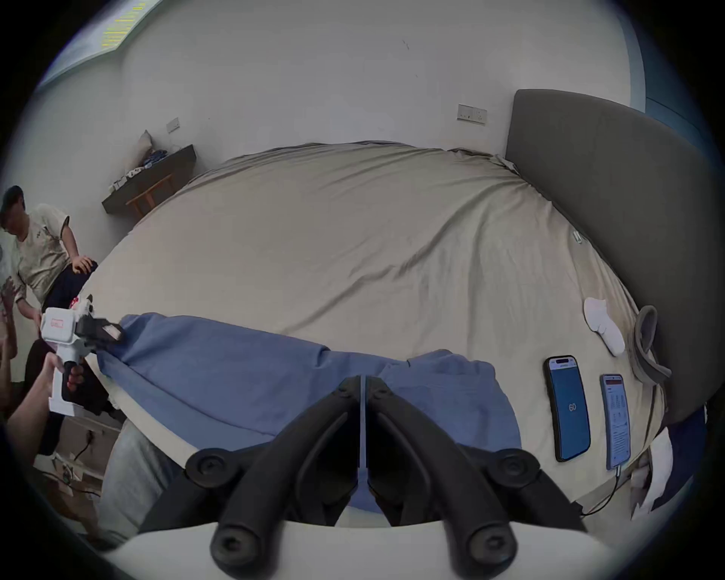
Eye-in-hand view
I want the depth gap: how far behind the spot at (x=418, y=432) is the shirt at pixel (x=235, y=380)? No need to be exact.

Just about 15 centimetres.

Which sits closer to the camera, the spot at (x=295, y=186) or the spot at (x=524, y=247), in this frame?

The spot at (x=524, y=247) is closer to the camera.

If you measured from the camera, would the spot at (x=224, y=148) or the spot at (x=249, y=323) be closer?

The nearer one is the spot at (x=249, y=323).

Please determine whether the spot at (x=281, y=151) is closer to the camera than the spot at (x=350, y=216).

Nope.

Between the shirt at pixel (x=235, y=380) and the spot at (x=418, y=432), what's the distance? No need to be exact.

Around 23 centimetres.

